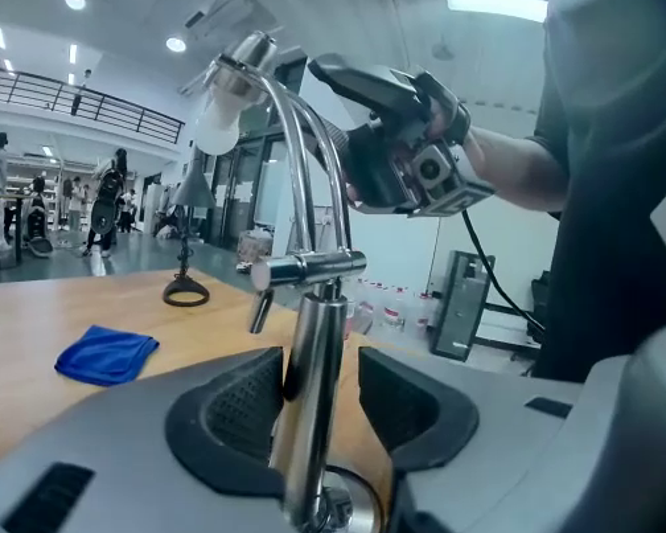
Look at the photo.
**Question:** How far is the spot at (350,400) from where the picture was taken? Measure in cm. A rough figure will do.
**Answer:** about 31 cm

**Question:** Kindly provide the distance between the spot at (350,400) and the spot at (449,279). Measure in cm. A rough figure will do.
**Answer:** about 192 cm

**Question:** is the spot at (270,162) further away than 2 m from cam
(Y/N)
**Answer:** Y

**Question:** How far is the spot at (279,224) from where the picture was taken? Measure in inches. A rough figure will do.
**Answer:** about 119 in

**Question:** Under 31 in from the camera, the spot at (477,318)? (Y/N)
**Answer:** N

